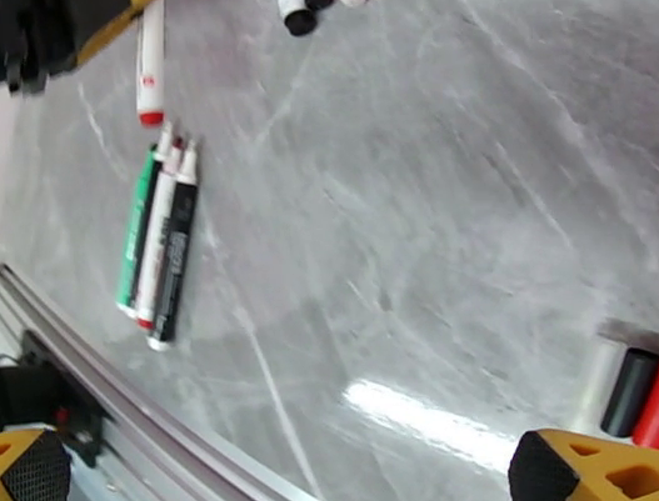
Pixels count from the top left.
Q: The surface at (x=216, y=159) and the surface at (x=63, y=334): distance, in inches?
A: 10.9
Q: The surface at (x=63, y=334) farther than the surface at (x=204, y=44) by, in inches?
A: 5.3
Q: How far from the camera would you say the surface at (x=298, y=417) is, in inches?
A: 10.8
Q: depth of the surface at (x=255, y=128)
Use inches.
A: 11.7
